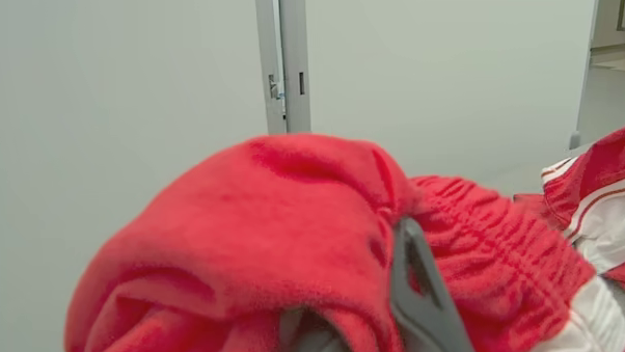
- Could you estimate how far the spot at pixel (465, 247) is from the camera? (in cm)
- about 10.5 cm
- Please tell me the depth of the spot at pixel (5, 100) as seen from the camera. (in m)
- about 0.586 m
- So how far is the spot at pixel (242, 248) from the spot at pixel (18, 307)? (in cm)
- about 66.8 cm
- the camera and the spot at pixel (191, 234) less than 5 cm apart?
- no
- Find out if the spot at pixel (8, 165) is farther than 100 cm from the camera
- no
